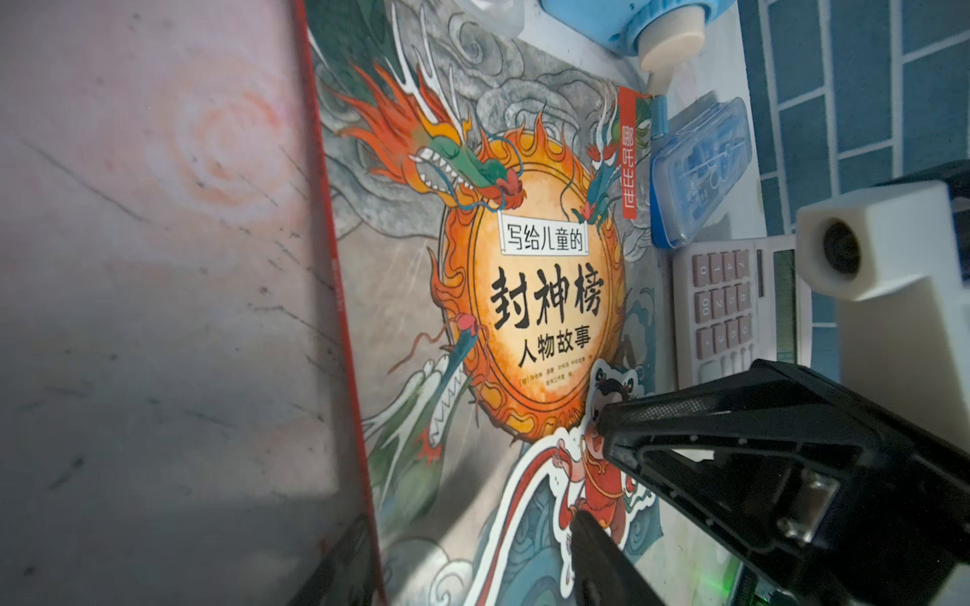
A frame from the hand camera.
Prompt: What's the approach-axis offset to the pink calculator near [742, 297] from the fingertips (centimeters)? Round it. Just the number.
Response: 16

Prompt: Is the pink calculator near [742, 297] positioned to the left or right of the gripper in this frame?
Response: right

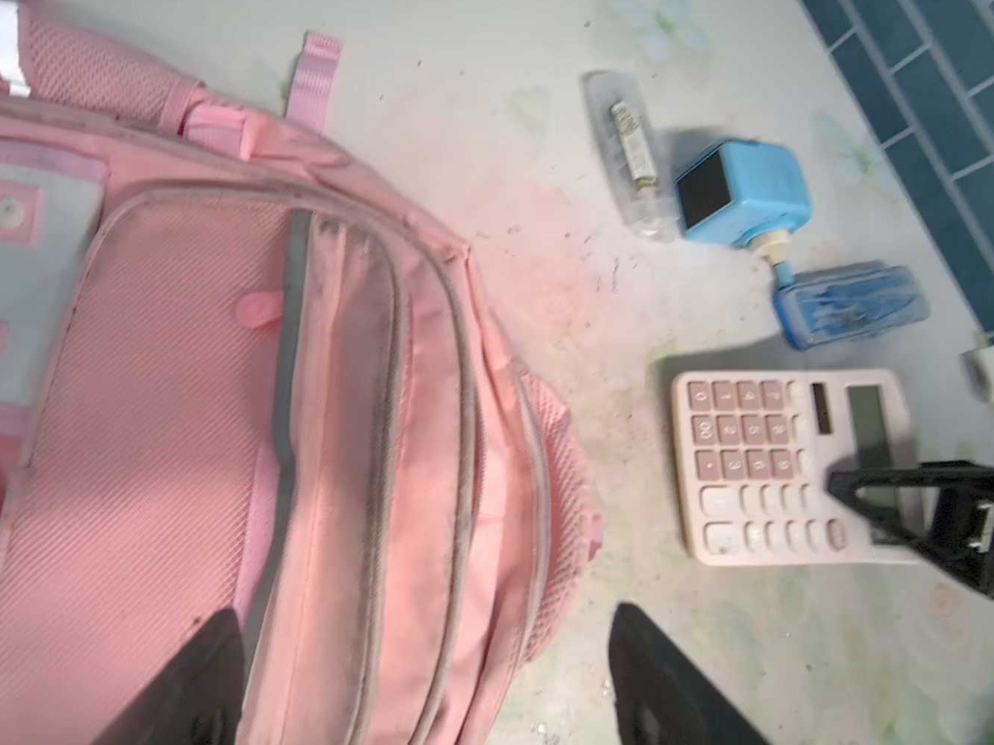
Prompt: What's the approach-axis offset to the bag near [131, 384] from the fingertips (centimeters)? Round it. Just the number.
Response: 13

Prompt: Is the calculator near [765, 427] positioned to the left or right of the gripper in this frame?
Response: right

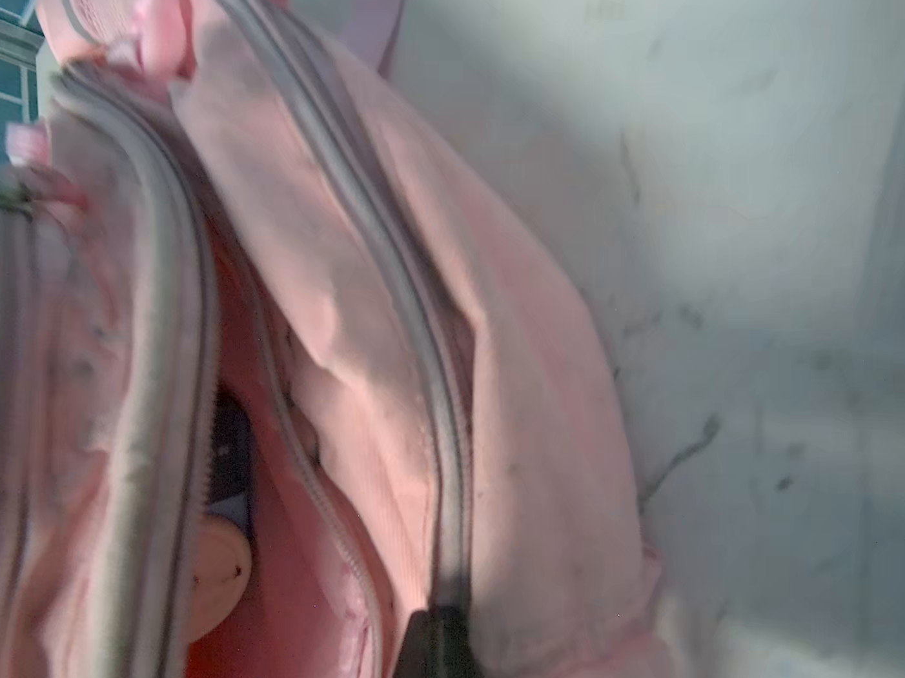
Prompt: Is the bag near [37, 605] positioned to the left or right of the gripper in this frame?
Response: left

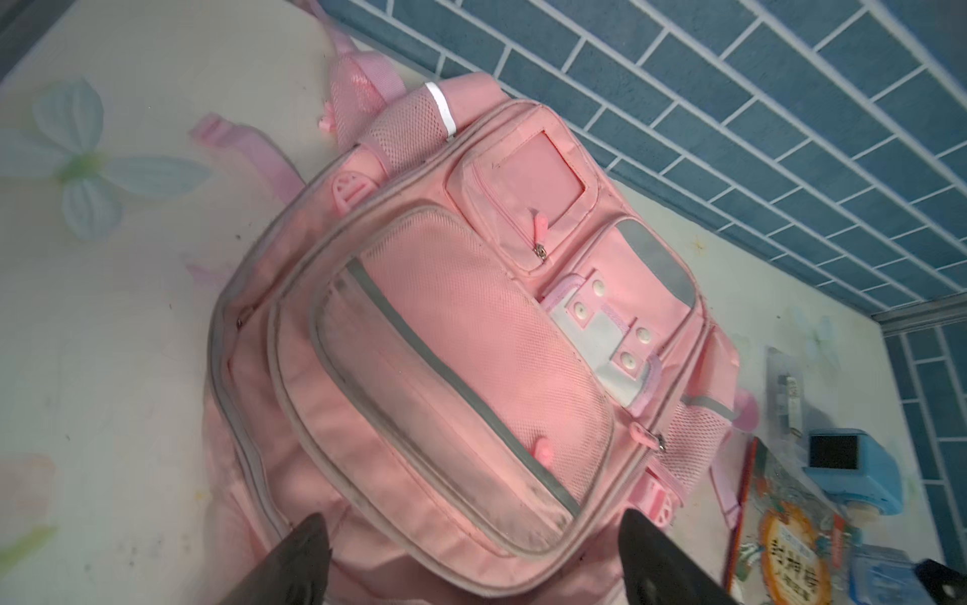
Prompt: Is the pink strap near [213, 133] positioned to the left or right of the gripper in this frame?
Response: left

